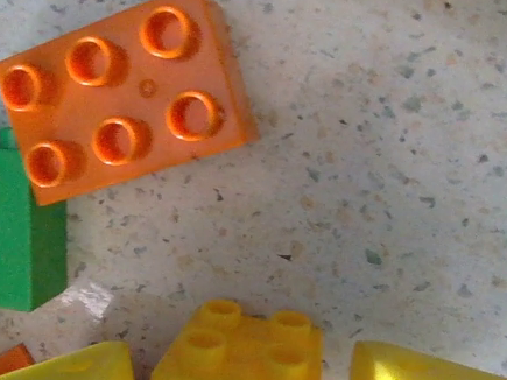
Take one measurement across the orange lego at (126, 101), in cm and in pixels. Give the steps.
Real size ≈ 3.1 cm
Edge pixels: (100, 21), (150, 172)
Size in pixels = √((150 - 100)² + (172 - 21)²) = 159 px
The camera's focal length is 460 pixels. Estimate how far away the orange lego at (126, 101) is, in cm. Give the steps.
Distance = focal length × real size / size in pixels = 460 × 3.1 / 159 = 9.0 cm
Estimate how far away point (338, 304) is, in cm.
10.8
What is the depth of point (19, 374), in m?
0.075
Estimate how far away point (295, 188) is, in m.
0.106
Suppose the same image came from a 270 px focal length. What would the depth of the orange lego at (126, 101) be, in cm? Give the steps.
Distance = focal length × real size / size in pixels = 270 × 3.1 / 159 = 5.3 cm
